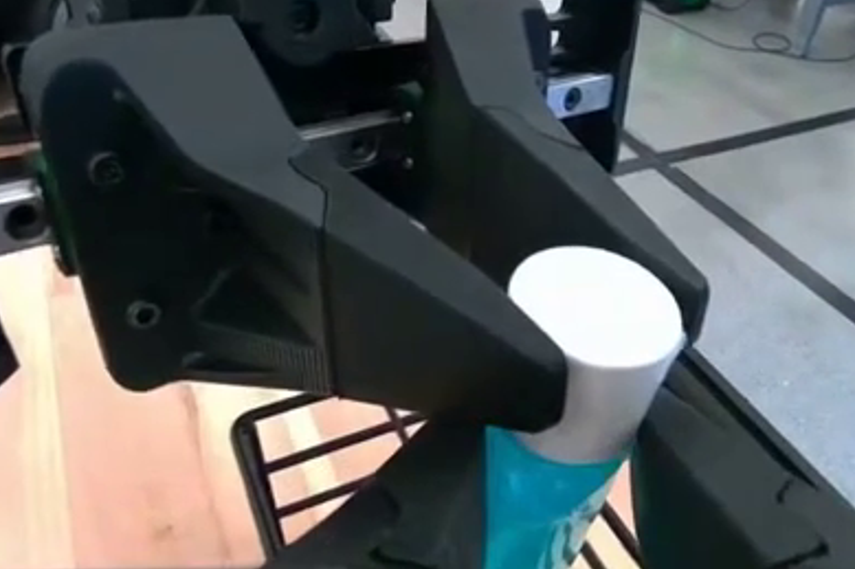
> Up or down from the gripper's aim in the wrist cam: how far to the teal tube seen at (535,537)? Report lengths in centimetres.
Approximately 1.2 centimeters down.
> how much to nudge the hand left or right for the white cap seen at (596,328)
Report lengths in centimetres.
From here, 0.2 centimeters right.
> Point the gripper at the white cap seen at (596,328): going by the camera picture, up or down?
Up, toward the white cap seen at (596,328).
